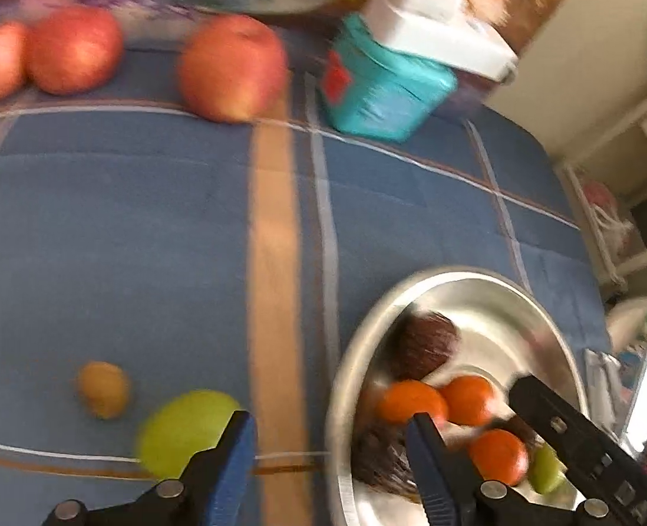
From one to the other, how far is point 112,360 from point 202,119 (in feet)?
0.55

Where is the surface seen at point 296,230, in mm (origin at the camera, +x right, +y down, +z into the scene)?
(-16, -19, 212)

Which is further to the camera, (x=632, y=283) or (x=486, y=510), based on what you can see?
(x=632, y=283)

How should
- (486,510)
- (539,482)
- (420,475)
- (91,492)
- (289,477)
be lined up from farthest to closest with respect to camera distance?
(539,482), (289,477), (91,492), (420,475), (486,510)

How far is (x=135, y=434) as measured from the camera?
5.44 inches

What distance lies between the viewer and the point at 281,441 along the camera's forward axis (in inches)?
6.41

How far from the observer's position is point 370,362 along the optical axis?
18.3 cm

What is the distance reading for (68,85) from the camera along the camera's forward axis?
190 mm

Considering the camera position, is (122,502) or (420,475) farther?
(122,502)

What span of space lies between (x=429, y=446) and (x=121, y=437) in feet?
0.45

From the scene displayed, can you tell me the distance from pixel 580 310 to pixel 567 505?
0.22m

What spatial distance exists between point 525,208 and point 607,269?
203mm

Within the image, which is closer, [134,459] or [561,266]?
[134,459]

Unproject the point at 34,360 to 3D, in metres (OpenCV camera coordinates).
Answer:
(-0.143, 0.040, 0.131)

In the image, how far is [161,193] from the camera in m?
0.19

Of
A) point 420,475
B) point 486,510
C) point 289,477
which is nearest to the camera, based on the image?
point 486,510

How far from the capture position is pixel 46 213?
16.1 centimetres

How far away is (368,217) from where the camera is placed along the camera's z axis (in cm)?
24.0

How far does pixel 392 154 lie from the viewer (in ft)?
0.95

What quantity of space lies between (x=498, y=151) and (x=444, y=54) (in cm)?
20.4

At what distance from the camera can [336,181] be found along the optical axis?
0.24 metres

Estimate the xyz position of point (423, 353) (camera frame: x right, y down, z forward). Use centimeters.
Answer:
(5.6, 4.9, 19.2)

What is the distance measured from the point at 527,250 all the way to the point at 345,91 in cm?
22.3
